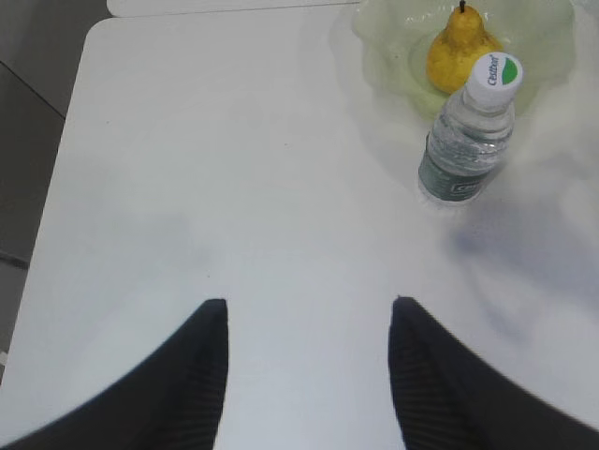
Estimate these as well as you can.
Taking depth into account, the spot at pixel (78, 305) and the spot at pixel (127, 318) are 0.055 m apart.
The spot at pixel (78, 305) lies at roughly 0.460 m from the camera.
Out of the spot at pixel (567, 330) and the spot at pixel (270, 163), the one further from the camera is the spot at pixel (270, 163).
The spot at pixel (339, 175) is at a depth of 0.478 m.
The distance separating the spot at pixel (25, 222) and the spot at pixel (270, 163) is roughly 0.800 m.
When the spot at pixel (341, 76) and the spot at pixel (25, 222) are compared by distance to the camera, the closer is the spot at pixel (341, 76).
